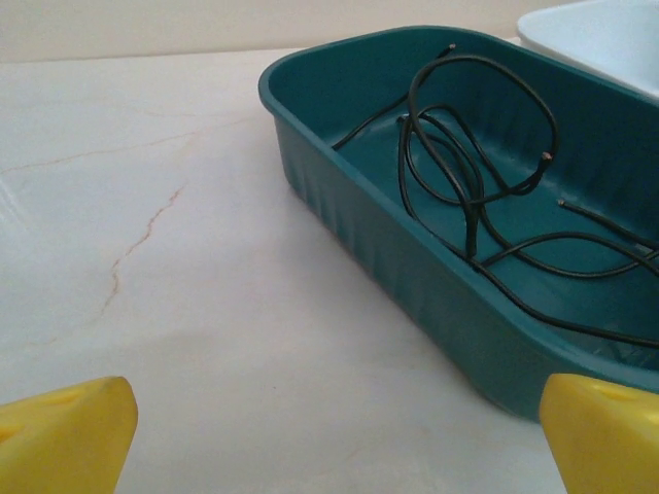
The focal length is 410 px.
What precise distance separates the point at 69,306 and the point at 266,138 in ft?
0.548

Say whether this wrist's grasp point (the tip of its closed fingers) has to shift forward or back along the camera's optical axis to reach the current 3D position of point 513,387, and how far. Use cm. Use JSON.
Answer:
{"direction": "forward", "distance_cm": 3.7}

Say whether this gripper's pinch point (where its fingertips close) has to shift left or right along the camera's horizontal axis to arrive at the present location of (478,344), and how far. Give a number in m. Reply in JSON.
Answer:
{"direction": "right", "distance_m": 0.048}

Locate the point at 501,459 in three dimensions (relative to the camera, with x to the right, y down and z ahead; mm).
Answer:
(63, 78, 146)

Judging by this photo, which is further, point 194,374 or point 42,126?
point 42,126

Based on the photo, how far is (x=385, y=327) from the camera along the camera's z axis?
0.184 meters

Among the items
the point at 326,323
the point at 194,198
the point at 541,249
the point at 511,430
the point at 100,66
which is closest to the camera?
the point at 511,430

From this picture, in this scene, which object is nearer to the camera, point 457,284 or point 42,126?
point 457,284

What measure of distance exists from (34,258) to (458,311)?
0.216m

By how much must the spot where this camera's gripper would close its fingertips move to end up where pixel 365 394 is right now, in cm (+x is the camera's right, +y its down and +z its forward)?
(1.2, 2.5, 6.9)

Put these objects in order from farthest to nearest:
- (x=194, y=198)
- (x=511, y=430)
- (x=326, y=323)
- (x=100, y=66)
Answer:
(x=100, y=66) → (x=194, y=198) → (x=326, y=323) → (x=511, y=430)

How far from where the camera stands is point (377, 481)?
0.141 metres

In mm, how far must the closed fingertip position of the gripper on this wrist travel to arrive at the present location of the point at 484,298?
52

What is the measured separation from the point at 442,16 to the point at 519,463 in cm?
42.2

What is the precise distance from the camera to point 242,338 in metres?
0.180

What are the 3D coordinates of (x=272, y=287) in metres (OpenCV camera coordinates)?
(-0.029, 0.020, 0.200)

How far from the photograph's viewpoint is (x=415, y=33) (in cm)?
26.8

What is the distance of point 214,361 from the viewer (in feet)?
0.566

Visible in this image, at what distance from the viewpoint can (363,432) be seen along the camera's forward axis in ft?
0.501

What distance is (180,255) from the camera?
215 millimetres

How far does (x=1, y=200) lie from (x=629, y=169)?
0.359 m

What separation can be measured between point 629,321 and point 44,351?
262 mm

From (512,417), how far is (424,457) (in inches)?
1.53

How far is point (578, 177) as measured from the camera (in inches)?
9.16

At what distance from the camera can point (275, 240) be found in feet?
0.732

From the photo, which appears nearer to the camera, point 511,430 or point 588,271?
point 511,430

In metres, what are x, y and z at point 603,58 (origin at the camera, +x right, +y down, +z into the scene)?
(0.230, -0.158, 0.336)
